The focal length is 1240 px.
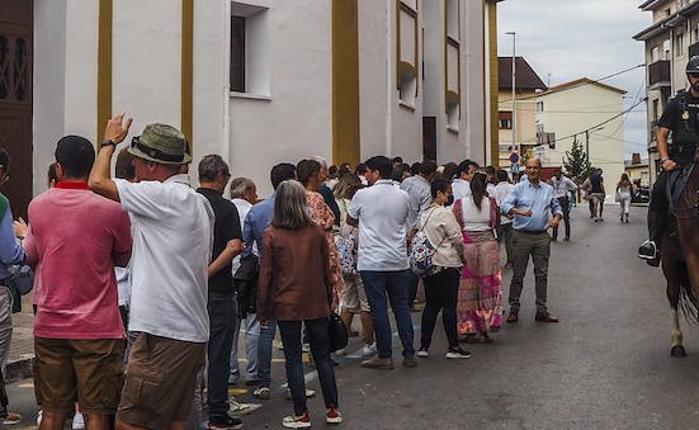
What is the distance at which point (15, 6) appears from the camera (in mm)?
19594

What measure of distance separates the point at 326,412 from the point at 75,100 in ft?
40.6

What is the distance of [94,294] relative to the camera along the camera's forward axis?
5714 mm

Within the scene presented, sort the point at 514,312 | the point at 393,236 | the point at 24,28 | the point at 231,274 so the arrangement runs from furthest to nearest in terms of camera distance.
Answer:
the point at 24,28, the point at 514,312, the point at 393,236, the point at 231,274

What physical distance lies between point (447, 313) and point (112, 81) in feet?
33.9

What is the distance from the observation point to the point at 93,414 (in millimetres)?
5687

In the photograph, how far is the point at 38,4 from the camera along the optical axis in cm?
1990

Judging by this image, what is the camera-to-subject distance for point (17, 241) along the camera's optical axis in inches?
257

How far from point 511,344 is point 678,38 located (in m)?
68.0

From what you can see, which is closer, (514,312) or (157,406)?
(157,406)

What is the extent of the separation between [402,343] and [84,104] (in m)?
10.5

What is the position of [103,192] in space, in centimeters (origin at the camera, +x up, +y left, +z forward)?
(10, 114, 567)

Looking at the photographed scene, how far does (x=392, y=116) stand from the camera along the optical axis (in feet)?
94.8

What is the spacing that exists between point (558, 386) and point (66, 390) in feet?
16.9

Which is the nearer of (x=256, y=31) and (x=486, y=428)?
(x=486, y=428)

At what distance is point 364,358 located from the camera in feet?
38.7

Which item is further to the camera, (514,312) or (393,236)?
(514,312)

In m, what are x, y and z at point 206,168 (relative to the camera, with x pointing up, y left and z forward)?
(0.30, 0.91, 7.86)

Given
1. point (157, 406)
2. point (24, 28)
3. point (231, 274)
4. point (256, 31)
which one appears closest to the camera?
point (157, 406)

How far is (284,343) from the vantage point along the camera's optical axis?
27.6 ft

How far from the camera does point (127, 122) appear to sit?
5616 mm

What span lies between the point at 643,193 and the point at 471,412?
62986 mm

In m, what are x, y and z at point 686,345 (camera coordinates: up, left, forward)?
(-1.22, -3.15, 12.46)
